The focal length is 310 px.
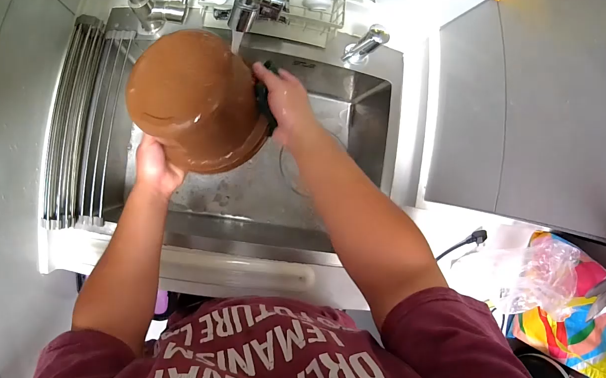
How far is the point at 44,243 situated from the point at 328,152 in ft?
1.636

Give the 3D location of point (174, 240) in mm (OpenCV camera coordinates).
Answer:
(-268, 107, 596)

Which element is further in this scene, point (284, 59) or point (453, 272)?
point (284, 59)

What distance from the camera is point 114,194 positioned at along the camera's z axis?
1.884 feet

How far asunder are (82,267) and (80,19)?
43.7cm

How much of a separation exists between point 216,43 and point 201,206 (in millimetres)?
480

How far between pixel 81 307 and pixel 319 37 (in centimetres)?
55.4

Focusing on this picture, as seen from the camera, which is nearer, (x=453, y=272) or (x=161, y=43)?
(x=161, y=43)

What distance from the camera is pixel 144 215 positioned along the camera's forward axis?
35.0cm

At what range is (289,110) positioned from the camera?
0.371 meters

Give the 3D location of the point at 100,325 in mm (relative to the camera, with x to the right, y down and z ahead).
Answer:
(-218, 150, 256)

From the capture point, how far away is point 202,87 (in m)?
0.290

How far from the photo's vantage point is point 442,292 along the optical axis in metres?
0.262

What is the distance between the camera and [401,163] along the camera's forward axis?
0.567 m

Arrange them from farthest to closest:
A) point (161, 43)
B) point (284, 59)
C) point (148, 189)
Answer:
point (284, 59) → point (148, 189) → point (161, 43)

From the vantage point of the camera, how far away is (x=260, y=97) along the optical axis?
1.197ft

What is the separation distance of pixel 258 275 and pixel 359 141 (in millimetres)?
393

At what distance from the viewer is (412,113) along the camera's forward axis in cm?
56.8

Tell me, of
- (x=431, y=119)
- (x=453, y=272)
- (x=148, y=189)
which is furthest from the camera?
(x=453, y=272)

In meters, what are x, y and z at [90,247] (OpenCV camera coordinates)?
(-0.368, 0.099, 0.431)

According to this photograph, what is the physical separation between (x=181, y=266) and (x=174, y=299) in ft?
0.595

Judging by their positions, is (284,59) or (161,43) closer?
(161,43)

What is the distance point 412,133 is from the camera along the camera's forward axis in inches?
22.31
